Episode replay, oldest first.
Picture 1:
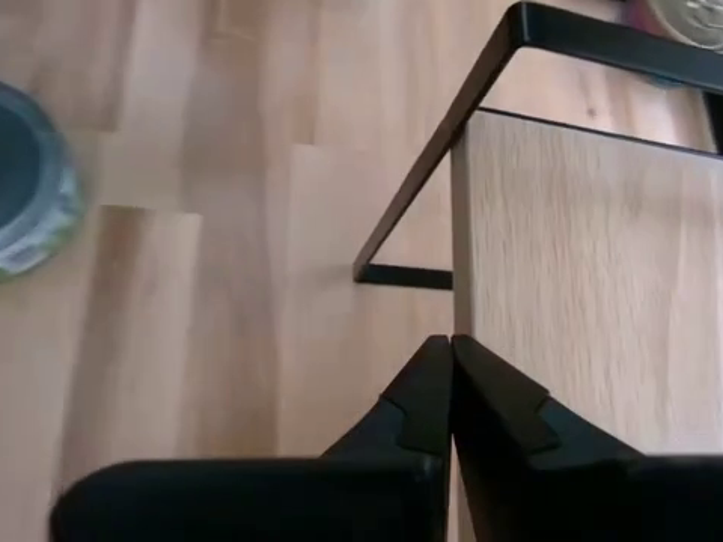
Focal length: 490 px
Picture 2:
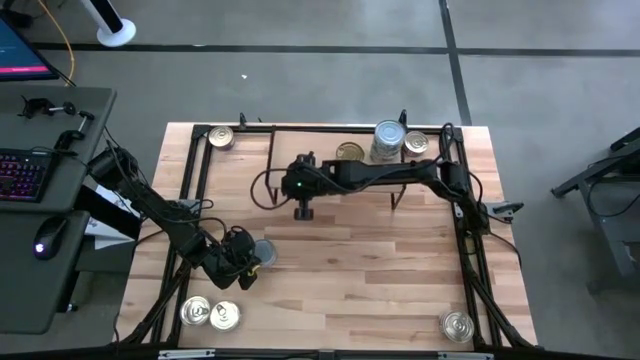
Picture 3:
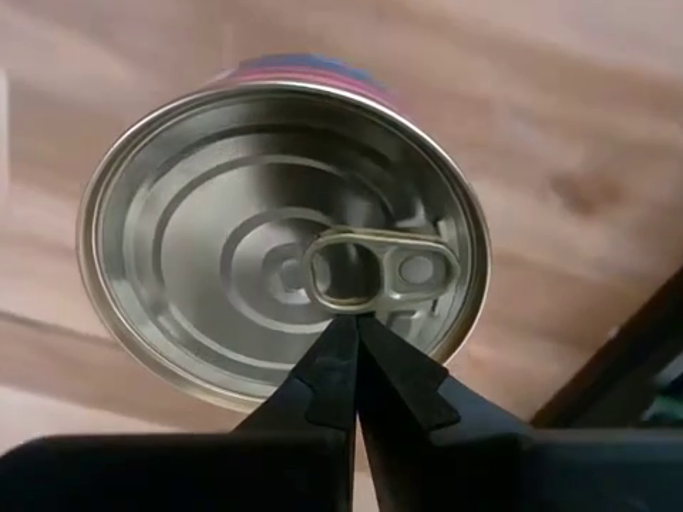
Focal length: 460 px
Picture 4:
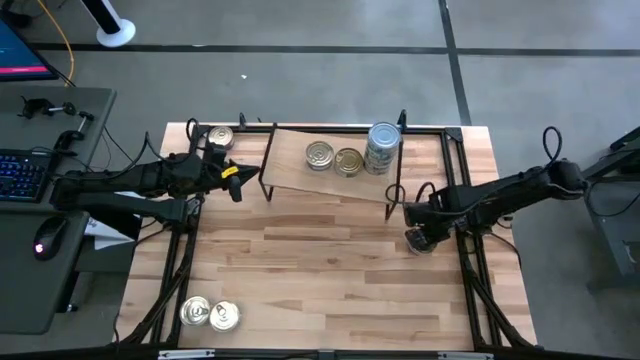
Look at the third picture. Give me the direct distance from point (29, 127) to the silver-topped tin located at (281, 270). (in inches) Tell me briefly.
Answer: roughly 3.1 inches
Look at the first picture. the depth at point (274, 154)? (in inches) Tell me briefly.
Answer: That's 10.8 inches.
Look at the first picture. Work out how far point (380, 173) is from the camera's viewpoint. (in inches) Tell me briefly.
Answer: 11.2 inches.
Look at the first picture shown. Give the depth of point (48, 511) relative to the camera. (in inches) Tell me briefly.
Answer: 8.2 inches from the camera.
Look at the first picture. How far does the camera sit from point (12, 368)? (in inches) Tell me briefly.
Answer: 8.7 inches, roughly.
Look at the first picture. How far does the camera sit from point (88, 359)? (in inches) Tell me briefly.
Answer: Roughly 8.9 inches.
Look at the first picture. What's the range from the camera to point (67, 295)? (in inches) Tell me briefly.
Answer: It's about 9.2 inches away.
